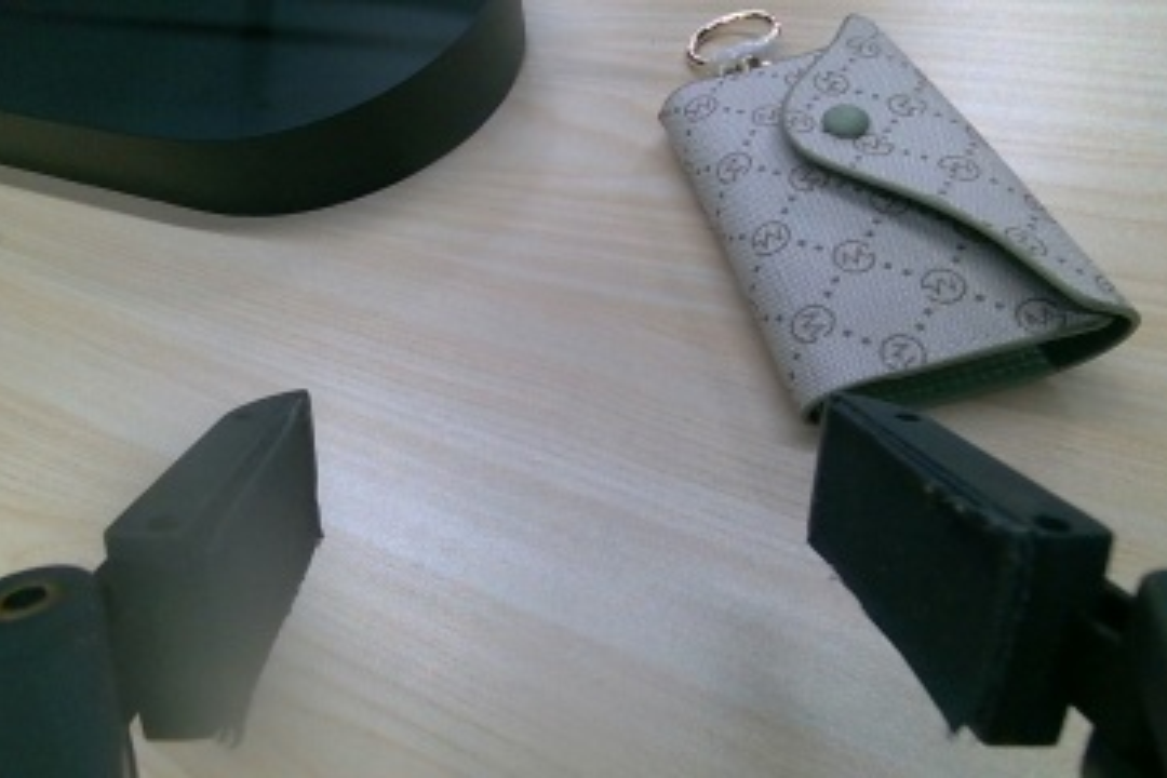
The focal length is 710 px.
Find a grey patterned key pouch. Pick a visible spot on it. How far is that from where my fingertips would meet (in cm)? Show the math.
Where the fingertips would meet: at (557, 429), depth ≈ 11.2 cm
Grey patterned key pouch: at (928, 296), depth ≈ 14.3 cm
Forward = object depth − fingertip depth = 14.3 − 11.2 = 3.1 cm
Right of the fingertips ≈ 7.8 cm
Down from the fingertips ≈ -2.5 cm
Total distance = √(forward² + right² + down²) = √(3.1² + 7.8² + (-2.5)²) = 8.8 cm
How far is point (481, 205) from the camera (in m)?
0.206
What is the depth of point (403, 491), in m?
0.161
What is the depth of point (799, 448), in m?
0.152
